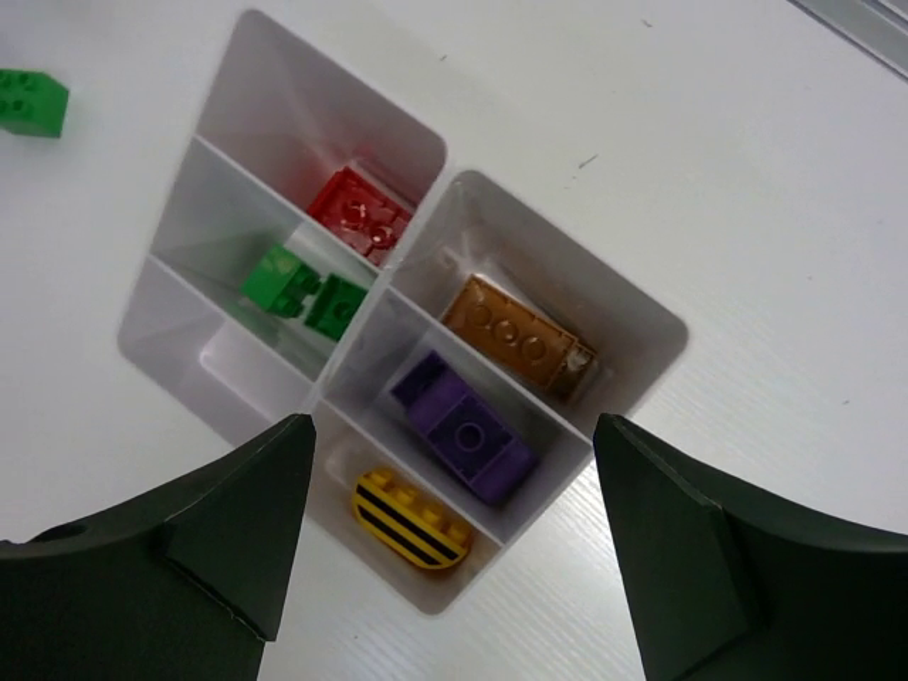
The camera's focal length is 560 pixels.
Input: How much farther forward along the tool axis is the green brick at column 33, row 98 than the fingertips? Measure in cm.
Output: Still 23.9 centimeters.
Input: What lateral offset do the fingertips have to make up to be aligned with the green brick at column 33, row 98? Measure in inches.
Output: Approximately 9.6 inches to the left.
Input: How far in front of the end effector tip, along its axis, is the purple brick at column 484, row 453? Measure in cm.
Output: 5.0 centimeters along the approach axis.
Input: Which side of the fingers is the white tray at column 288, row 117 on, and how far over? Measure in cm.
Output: It's 7.4 centimeters to the left.
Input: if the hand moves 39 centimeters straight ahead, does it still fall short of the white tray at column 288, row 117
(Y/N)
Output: N.
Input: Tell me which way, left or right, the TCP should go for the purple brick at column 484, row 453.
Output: My answer: right.
